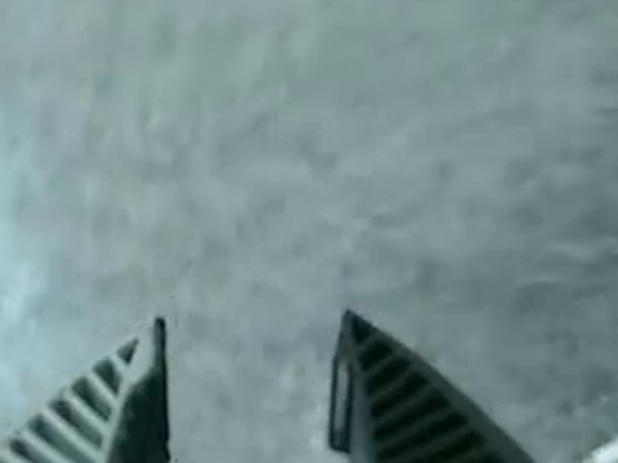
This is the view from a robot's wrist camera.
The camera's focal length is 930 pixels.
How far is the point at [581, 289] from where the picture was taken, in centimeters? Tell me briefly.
The camera is separated from the point at [581, 289] by 27.1 centimeters.

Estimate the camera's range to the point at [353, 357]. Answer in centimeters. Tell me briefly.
Relative to the camera, the point at [353, 357] sits at a depth of 12.7 centimeters.

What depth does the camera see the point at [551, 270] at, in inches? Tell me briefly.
The point at [551, 270] appears at a camera distance of 10.8 inches.

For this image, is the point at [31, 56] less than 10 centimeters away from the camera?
no

